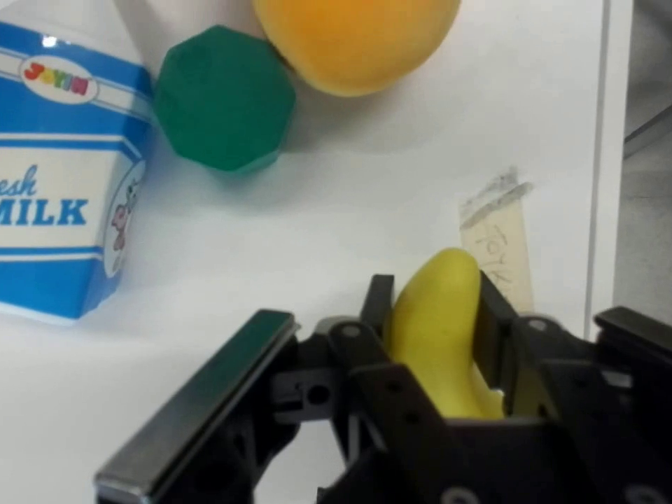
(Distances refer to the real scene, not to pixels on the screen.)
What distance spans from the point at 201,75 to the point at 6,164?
2.27 inches

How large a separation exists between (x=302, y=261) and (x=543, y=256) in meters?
0.09

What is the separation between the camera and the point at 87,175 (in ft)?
0.47

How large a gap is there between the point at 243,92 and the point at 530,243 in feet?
0.40

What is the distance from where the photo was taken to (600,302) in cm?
20.2

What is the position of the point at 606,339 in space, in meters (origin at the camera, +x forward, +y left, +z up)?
(0.120, -0.063, -0.021)

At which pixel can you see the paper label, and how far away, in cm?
[500, 248], 19.6 cm

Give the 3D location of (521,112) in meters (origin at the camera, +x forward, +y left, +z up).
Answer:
(0.191, -0.069, 0.052)

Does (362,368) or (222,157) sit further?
(222,157)

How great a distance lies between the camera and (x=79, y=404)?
0.627 ft

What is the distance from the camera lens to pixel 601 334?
121mm

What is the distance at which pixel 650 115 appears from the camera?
3.509 ft

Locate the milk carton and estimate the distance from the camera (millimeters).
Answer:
(39, 183), 141 millimeters

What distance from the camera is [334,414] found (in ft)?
0.41

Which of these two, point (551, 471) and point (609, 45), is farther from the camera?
point (609, 45)

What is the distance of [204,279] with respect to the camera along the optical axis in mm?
189

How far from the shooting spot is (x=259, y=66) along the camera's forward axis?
0.14m

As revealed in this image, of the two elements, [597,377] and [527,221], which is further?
[527,221]

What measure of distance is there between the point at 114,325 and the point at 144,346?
0.01 m
